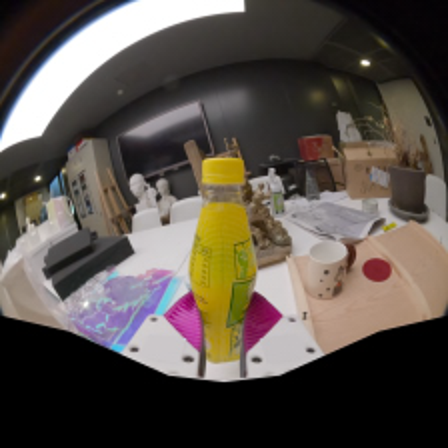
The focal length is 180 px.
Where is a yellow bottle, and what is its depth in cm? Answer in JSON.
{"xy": [223, 263], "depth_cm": 10.0}
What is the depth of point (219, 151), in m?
2.316
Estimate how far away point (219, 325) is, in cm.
11.4
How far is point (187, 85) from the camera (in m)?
2.010
